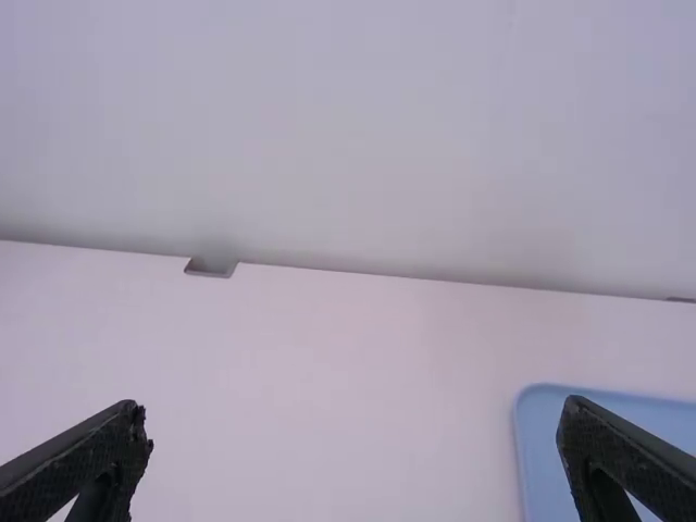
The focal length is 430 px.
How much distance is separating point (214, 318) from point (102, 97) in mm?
266

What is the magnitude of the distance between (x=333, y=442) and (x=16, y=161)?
0.520 metres

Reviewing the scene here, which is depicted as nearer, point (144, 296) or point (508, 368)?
point (508, 368)

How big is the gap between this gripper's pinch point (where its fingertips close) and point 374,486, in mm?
288

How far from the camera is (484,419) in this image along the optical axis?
384mm

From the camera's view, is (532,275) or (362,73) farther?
(532,275)

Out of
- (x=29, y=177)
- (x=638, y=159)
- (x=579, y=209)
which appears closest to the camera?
(x=638, y=159)

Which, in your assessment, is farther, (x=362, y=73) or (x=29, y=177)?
(x=29, y=177)

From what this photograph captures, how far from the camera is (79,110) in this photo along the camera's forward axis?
46.8 cm

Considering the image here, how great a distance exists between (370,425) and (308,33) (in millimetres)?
355

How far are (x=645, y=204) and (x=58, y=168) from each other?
2.223ft

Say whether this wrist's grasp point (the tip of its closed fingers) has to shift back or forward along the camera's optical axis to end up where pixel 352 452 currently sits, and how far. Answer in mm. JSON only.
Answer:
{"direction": "forward", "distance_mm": 270}

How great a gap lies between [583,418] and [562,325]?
42.3 cm

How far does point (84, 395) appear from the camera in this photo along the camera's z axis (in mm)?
412

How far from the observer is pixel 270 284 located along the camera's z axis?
1.710 ft

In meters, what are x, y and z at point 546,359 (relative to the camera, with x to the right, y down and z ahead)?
(0.200, 0.095, 0.430)

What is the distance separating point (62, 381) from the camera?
16.70 inches

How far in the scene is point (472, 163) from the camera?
0.436 m

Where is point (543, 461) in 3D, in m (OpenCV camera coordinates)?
(0.161, 0.163, 0.351)

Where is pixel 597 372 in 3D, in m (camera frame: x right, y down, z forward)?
(0.244, 0.105, 0.416)

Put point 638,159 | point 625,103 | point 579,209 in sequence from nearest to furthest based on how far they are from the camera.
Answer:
point 625,103 → point 638,159 → point 579,209

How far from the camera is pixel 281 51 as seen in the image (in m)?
0.391

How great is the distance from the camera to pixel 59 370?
1.424 ft

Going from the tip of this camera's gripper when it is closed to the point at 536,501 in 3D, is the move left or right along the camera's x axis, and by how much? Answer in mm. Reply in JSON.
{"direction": "right", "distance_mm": 145}

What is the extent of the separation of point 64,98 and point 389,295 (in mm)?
421

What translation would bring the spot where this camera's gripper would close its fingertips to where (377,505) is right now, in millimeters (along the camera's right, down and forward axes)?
(22, 153, 238)

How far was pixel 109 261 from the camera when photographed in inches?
22.03
